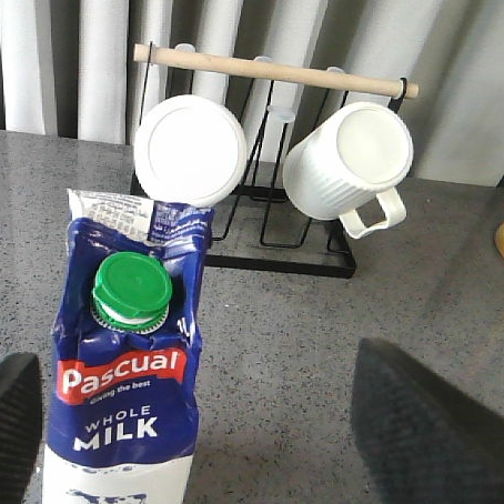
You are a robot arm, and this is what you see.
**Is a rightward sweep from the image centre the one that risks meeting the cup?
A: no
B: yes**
B

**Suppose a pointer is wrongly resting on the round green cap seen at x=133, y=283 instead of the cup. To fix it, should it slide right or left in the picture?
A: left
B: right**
B

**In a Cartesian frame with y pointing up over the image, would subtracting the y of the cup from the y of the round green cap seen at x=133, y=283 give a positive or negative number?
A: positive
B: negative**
B

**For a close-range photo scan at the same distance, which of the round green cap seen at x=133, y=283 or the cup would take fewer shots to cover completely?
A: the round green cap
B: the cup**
A

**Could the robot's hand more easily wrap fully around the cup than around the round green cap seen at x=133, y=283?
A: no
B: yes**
A

